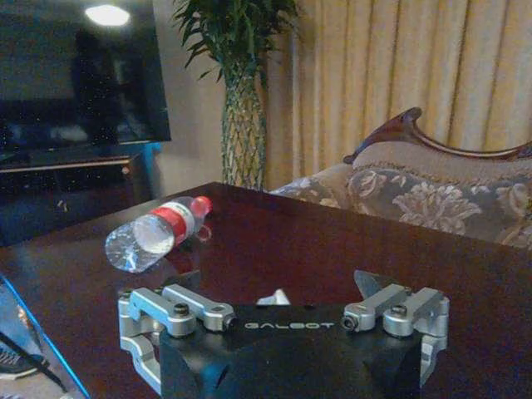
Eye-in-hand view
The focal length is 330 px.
the bottle aperture needed (metres):
0.056
depth to the bottle (metres):
0.393
